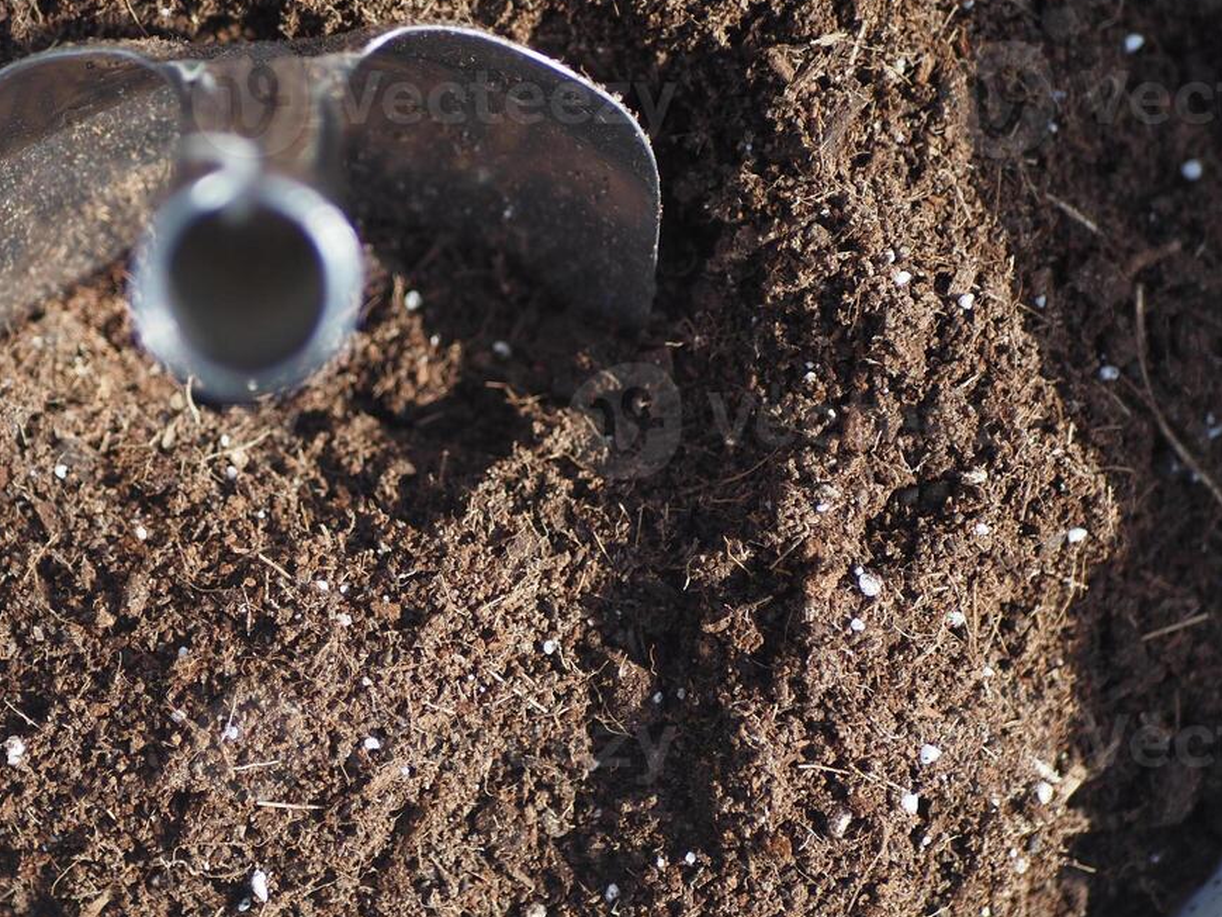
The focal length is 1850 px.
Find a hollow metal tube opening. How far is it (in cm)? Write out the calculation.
Position in the image: (246, 286)
Opposite edges: (148, 348), (348, 221)
Apparent size = √((348 − 148)² + (348 − 221)²) = 237 px
True size ≈ 2.6 cm
Depth = focal length × true size ÷ apparent size = 1850 × 2.6 ÷ 237 = 20.3 cm
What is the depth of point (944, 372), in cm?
17.2
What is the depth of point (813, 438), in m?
0.17
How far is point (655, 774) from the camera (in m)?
0.17
